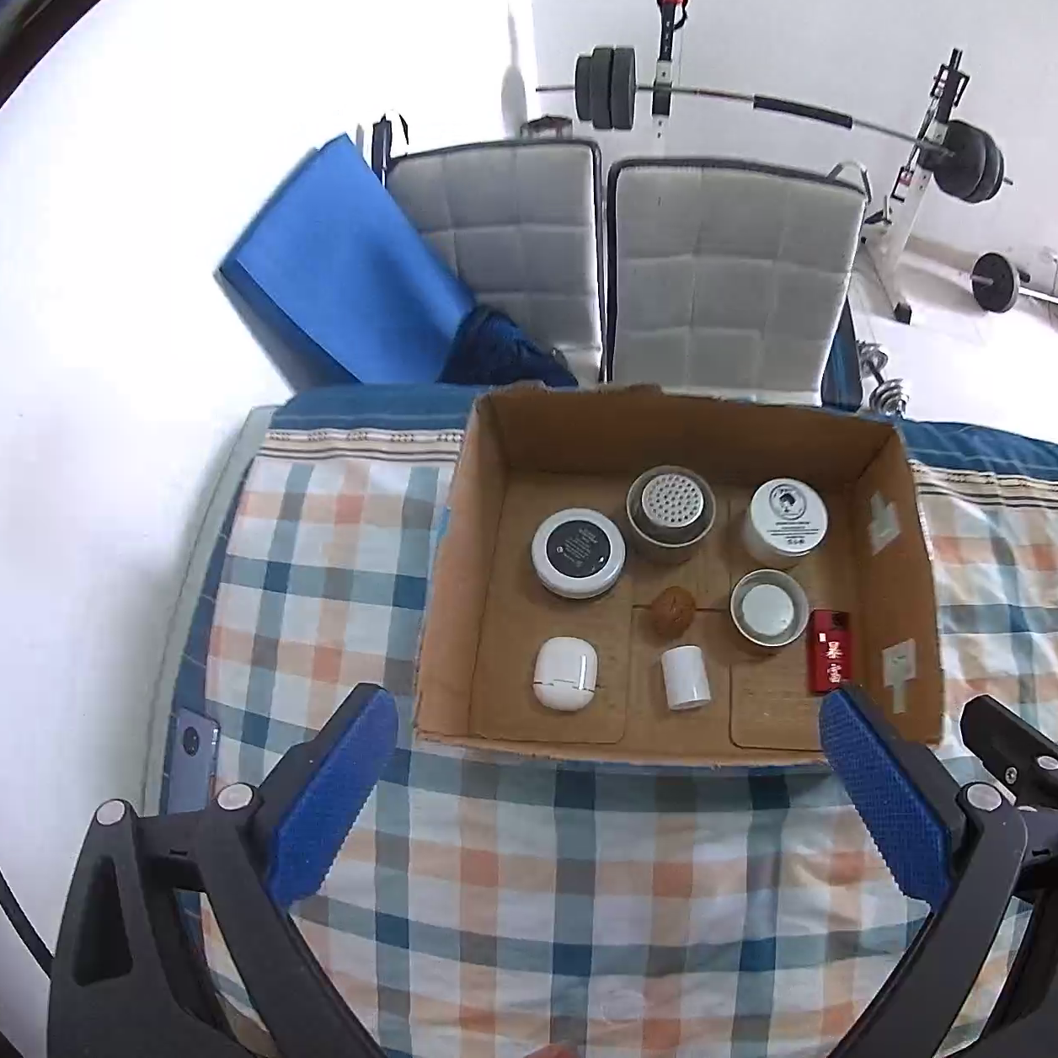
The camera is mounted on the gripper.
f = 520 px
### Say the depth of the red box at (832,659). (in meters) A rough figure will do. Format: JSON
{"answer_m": 0.38}

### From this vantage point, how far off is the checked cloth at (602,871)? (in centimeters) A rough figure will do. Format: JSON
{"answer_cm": 32}

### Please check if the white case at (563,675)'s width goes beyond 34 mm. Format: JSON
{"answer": true}

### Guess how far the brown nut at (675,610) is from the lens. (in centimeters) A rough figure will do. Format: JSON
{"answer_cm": 40}

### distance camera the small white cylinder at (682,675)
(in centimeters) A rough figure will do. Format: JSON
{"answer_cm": 36}

